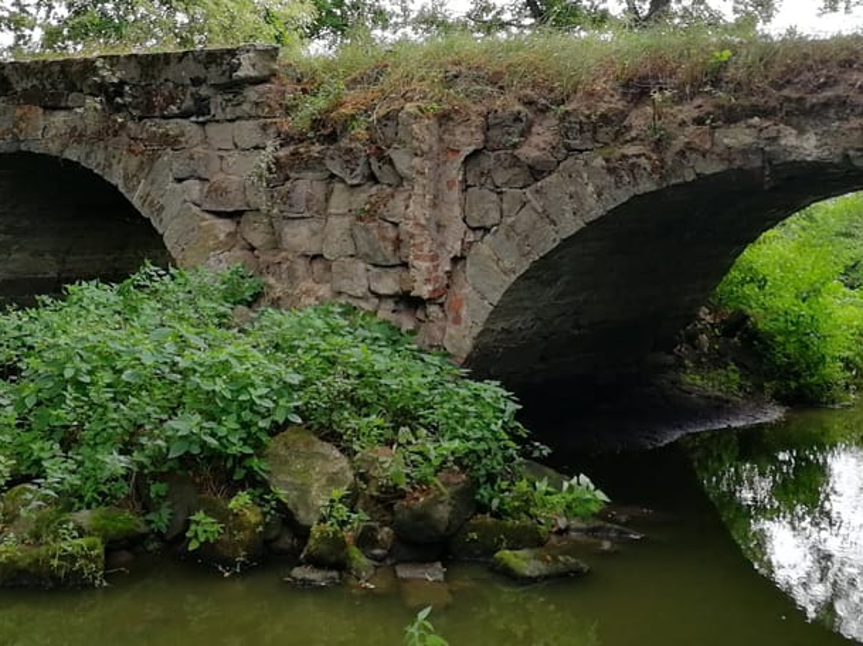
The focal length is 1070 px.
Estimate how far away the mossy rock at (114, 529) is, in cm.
476.2
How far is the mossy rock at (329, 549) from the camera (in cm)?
469.9
